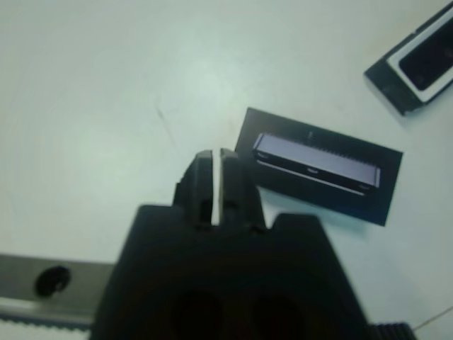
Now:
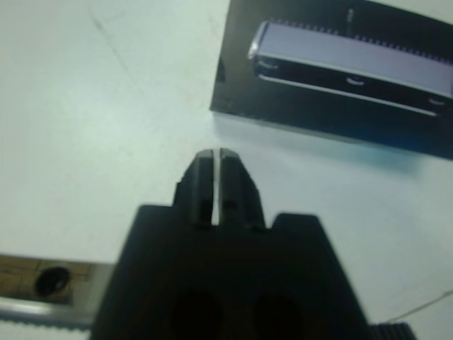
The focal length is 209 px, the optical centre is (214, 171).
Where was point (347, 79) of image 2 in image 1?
[308, 169]
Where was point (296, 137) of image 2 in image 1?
[281, 200]
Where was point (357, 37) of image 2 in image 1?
[313, 146]
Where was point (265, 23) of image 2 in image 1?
[261, 134]
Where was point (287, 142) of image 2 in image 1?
[275, 203]
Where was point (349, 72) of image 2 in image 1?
[309, 165]
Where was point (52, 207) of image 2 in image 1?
[96, 231]
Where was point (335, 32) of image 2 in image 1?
[301, 143]
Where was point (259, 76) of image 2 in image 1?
[257, 160]
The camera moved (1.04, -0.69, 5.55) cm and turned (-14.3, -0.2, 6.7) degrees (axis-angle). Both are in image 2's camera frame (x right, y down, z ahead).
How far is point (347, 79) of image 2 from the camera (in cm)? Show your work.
Match in image 1: (308, 169)
Lens distortion: small
Corrected for the turn = (308, 169) rotated by (14.3, 0.2, -6.7) degrees = (309, 104)
Parallax in x = 309 - 347 = -38 px
Pixels from centre = 309 - 214 = 95 px
Depth = (focal length * move right - pixels from centre * move ahead) / parallax = (209 * 1.04 - 95 * 5.55) / (-38) = (217.36 - 527.25) / (-38) = -309.89 / (-38) = 8.2 cm
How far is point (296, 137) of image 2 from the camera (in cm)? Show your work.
Match in image 1: (281, 200)
Lens distortion: small
Corrected for the turn = (281, 200) rotated by (14.3, 0.2, -6.7) degrees = (282, 140)
Parallax in x = 282 - 296 = -14 px
Pixels from centre = 282 - 214 = 68 px
Depth = (focal length * move right - pixels from centre * move ahead) / parallax = (209 * 1.04 - 68 * 5.55) / (-14) = (217.36 - 377.4) / (-14) = -160.04 / (-14) = 11.4 cm
